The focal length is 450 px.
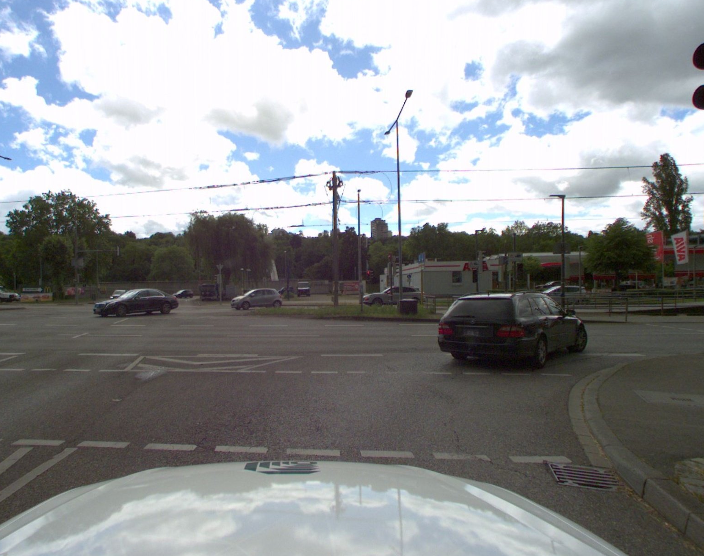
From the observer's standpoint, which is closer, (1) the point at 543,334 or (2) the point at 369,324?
(1) the point at 543,334

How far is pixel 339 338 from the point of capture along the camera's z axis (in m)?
13.8

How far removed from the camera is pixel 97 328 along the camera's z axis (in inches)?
633

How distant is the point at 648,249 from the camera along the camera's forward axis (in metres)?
45.9

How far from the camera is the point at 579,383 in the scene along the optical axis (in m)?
8.06

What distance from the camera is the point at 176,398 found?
6.08 metres

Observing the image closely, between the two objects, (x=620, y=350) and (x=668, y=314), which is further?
(x=668, y=314)

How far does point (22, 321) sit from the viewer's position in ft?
62.4

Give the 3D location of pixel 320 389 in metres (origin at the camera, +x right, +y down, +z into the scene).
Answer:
(-0.55, 1.74, 6.99)

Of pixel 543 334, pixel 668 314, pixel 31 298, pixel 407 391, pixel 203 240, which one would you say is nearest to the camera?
pixel 407 391

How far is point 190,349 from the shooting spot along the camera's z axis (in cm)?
1114

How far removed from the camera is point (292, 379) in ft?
25.0

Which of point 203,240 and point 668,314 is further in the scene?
point 203,240

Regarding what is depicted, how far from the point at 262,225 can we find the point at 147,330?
6395 cm

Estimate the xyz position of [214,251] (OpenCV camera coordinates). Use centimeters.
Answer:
(-2216, -427, 6843)

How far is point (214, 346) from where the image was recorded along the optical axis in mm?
11850

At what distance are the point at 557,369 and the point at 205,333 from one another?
1075 cm

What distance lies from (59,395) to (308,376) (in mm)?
4083

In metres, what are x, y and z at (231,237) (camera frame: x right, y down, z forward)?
(-18.79, -6.19, 66.08)

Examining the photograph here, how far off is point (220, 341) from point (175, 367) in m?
4.13

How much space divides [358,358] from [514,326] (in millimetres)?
3284

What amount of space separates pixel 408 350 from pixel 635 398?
17.9 feet

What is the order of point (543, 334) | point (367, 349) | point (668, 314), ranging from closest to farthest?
point (543, 334), point (367, 349), point (668, 314)
